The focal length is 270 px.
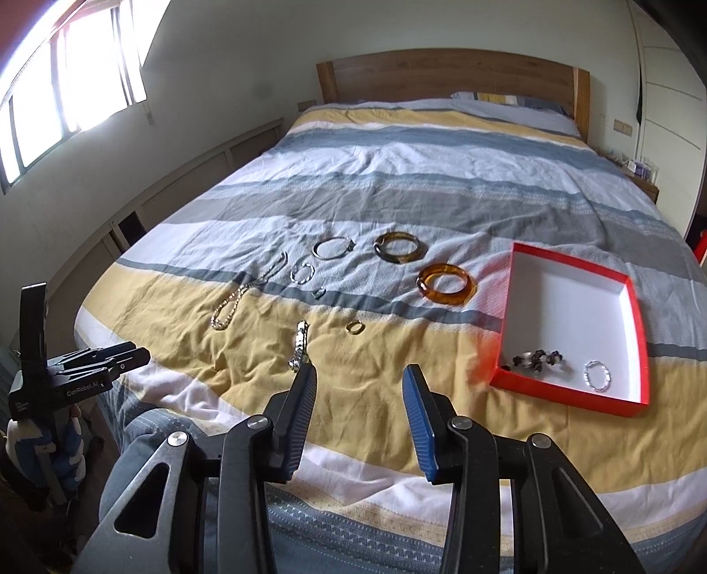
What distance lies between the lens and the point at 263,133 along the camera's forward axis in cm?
173.9

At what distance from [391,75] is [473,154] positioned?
3.905ft

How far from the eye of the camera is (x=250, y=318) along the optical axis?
1.168 ft

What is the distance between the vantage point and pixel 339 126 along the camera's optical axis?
3.997 ft

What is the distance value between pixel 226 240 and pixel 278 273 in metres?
0.21

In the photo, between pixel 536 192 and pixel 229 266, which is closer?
pixel 229 266

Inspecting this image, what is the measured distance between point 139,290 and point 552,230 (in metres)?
0.86

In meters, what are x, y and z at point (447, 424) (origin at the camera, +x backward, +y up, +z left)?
(-0.079, -0.040, -0.028)

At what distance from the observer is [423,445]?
7.7cm

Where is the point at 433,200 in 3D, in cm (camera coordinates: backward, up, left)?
(-52.2, 20.8, -15.1)

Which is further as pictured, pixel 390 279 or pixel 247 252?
pixel 247 252

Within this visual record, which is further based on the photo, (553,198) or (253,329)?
(553,198)

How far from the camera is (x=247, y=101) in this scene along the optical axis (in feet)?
4.81

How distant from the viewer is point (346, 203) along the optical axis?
556mm

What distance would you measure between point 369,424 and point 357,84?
6.642ft

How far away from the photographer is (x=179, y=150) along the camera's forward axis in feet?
3.80

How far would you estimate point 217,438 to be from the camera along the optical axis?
68 mm
